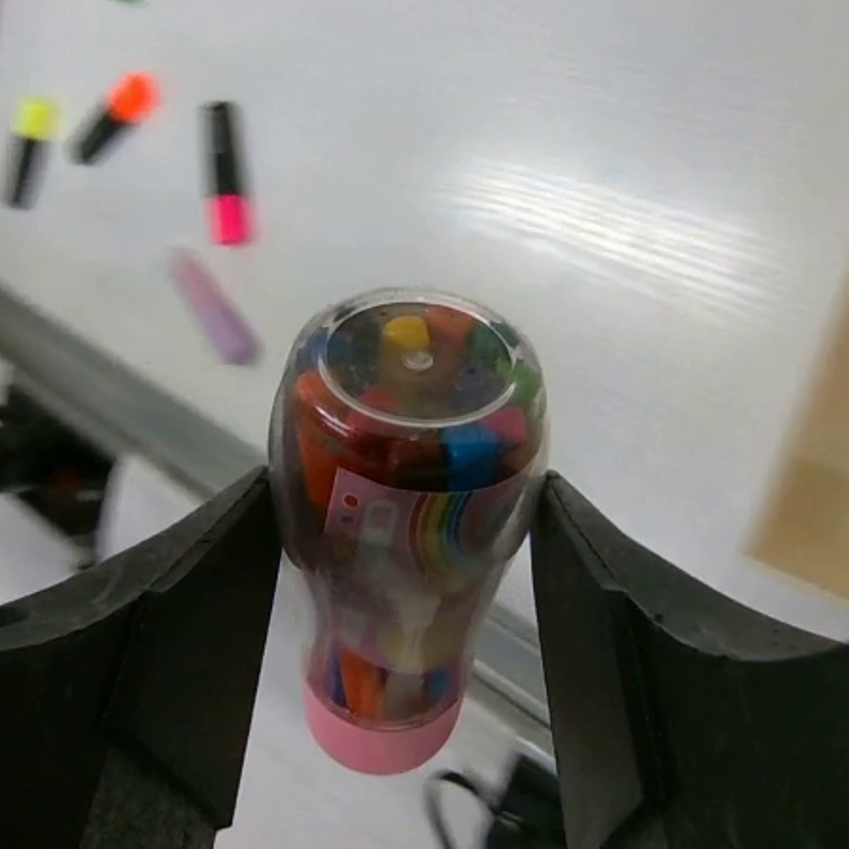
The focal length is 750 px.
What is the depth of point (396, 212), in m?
0.474
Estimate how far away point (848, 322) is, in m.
0.335
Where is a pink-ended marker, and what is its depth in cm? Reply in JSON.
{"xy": [222, 324], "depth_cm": 56.7}
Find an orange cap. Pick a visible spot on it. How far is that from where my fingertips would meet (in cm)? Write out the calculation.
Where the fingertips would meet: at (405, 485), depth: about 14.9 cm
Orange cap: at (135, 97), depth: about 59.9 cm
Ahead = object depth - fingertip depth = 59.9 - 14.9 = 45.0 cm
Right of the fingertips: about -23.8 cm
Down from the fingertips: about -25.7 cm
Distance = sqrt(ahead^2 + right^2 + down^2) = sqrt(45.0^2 + (-23.8)^2 + (-25.7)^2) = 57.0 cm
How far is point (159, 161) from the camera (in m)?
0.600
